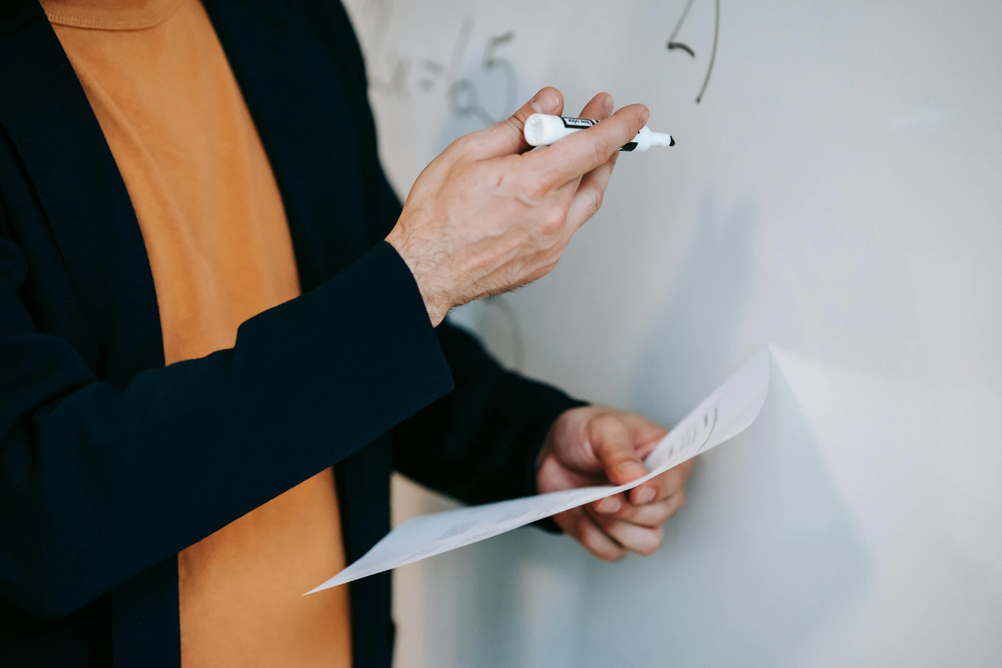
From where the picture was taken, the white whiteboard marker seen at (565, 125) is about 56.4 cm away.
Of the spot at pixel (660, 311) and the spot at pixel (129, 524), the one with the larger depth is the spot at pixel (660, 311).
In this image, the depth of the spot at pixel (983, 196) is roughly 51.8 cm.
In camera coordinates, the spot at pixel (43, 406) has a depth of 54.1 cm.
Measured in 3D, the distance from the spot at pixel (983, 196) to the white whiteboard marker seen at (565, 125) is 30.6 cm.
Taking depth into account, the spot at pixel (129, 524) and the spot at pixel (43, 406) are 11.5 cm apart.
